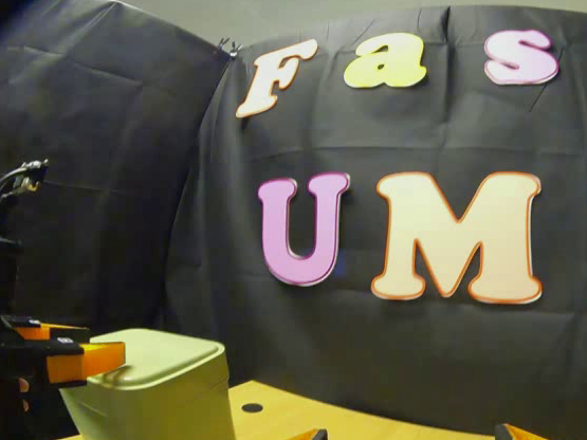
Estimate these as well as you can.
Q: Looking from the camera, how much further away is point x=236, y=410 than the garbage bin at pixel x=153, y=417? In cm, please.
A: 44.5
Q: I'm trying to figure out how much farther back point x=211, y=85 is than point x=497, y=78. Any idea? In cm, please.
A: 59.5
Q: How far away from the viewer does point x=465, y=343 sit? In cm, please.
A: 60.3
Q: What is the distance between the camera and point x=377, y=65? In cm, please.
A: 89.7
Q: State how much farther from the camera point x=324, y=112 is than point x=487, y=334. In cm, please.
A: 38.1
